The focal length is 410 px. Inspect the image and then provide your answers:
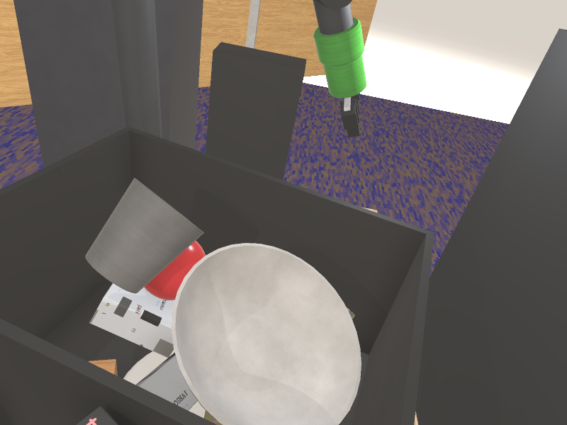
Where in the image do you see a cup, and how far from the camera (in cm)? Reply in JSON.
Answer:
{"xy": [140, 239], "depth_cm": 36.0}

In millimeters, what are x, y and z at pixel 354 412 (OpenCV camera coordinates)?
(86, 243, 501)

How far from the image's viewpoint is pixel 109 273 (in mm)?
360

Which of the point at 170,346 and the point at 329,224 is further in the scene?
the point at 329,224

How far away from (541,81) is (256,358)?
671 mm

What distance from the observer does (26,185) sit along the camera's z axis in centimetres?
40.4

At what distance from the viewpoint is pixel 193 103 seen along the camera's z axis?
205.5cm

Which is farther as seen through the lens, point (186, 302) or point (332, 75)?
point (332, 75)

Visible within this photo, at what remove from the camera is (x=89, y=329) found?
1.742 feet

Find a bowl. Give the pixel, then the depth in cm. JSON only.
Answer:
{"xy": [265, 339], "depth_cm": 39.1}

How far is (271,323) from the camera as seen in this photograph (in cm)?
40.6

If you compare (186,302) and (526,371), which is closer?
(186,302)

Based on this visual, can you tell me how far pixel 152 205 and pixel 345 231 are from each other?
228 mm

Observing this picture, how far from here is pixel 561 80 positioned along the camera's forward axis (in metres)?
0.65

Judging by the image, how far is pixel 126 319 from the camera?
420 millimetres

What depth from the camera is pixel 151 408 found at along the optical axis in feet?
0.81

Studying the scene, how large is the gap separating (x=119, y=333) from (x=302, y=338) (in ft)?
0.62

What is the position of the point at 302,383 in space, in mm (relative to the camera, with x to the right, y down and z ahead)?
(18, 156, 375)

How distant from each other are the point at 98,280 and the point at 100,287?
16mm
